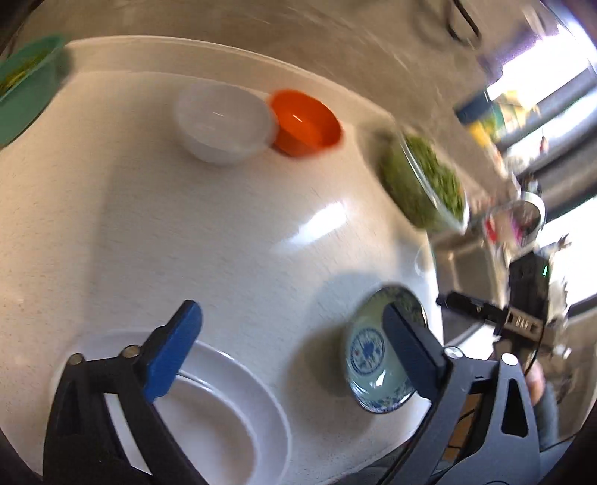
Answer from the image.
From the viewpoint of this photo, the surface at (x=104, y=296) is 163 millimetres away.
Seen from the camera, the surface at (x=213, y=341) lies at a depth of 200 millimetres.
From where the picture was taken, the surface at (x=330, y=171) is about 360 millimetres away.
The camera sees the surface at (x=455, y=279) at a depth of 948 millimetres.
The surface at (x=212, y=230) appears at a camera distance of 239 millimetres.
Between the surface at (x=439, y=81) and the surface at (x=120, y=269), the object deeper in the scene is the surface at (x=439, y=81).
